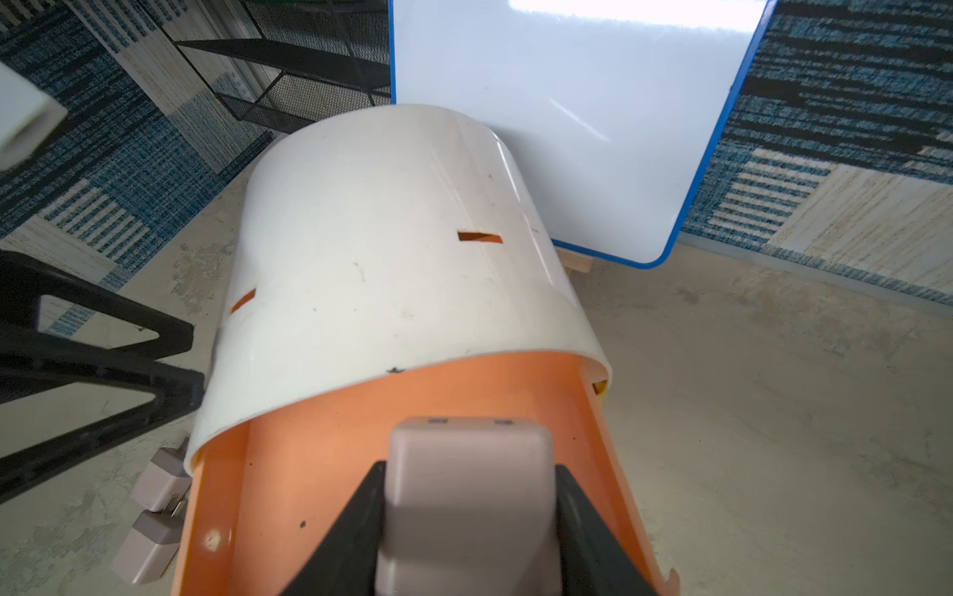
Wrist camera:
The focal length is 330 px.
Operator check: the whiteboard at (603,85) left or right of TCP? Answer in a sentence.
The side of the gripper that the whiteboard is on is the right.
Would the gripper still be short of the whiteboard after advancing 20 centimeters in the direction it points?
yes
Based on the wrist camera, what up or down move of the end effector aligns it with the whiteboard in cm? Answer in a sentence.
To bring the jaws onto the whiteboard vertically in the wrist view, the gripper should travel 10.9 centimeters up.
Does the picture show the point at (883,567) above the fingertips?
No.
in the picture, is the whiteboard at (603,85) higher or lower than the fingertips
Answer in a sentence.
In the picture, the whiteboard at (603,85) appears higher than the fingertips.
